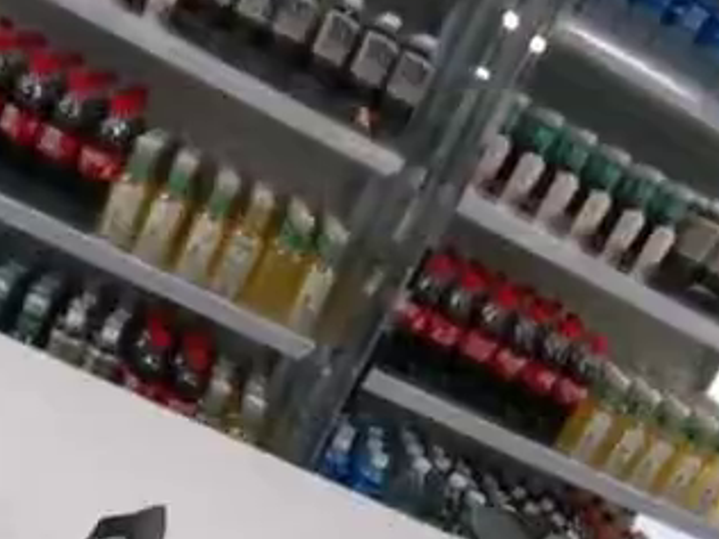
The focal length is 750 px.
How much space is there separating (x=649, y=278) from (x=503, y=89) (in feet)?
1.74

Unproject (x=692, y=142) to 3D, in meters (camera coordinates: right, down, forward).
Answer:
(0.661, -0.250, 1.604)

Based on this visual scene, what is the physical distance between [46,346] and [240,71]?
578mm

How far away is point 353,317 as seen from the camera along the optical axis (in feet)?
4.15

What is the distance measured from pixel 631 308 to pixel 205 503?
148.3 cm

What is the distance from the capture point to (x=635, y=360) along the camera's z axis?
72.06 inches

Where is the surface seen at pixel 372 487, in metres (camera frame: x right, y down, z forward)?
(0.022, 0.415, 1.407)

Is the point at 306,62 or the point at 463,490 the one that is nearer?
the point at 306,62

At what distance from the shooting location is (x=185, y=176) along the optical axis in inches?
50.38

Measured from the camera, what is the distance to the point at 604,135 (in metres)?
1.67

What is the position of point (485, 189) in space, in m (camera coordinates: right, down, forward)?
(0.225, -0.142, 1.417)

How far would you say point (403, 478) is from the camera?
1420 millimetres

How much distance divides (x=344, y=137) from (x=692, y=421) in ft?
2.91

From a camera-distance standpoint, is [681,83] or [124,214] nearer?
[124,214]

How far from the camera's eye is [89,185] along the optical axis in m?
1.26

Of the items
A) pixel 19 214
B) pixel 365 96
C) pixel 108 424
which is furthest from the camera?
pixel 365 96

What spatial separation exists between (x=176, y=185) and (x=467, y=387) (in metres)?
0.66

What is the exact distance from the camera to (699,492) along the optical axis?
5.075 feet

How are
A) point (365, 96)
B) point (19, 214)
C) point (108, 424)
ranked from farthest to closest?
point (365, 96) → point (19, 214) → point (108, 424)

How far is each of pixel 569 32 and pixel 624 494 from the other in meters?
0.87

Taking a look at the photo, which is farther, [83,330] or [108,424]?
[83,330]

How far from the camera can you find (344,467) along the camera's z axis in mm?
1398

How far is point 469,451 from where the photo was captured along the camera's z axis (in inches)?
65.53
